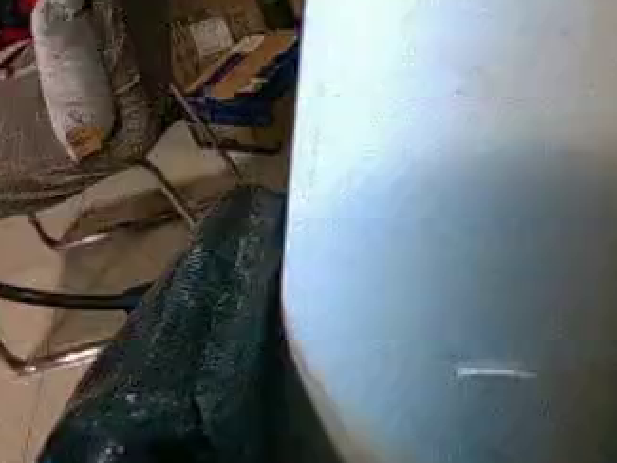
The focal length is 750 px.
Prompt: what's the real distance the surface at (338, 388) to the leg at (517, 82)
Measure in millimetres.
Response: My estimate is 33 mm.

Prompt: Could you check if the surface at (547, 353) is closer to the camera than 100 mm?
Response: Yes.

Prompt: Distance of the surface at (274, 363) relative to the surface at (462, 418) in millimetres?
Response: About 20 mm apart.

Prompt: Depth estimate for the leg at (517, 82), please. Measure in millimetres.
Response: Approximately 58 mm.

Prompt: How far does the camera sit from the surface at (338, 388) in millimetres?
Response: It's roughly 72 mm from the lens.

